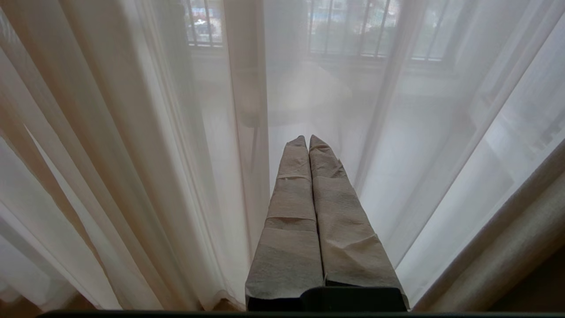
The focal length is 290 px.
1. Find the depth of pixel (30, 223). I need it in millimetres. Tell me briefly.
513 mm, roughly.
2. Find the depth of pixel (85, 260). I need it in millimetres. Tell me briefly.
It's about 602 mm away.
3. How distant is pixel (30, 223) from pixel (85, 260) in millimetres? Tell me briefly.
About 137 mm apart.
